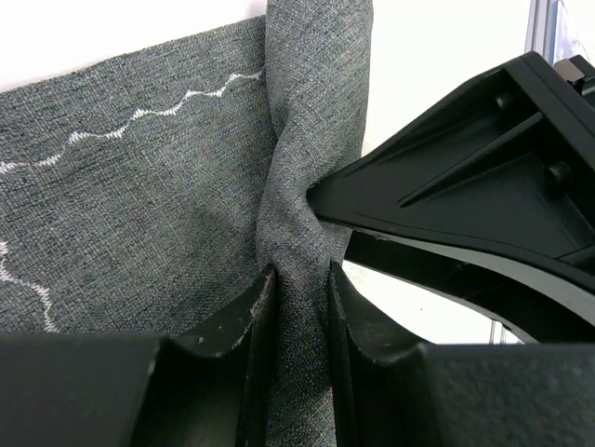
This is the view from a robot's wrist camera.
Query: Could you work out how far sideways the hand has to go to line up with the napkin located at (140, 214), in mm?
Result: 53 mm left
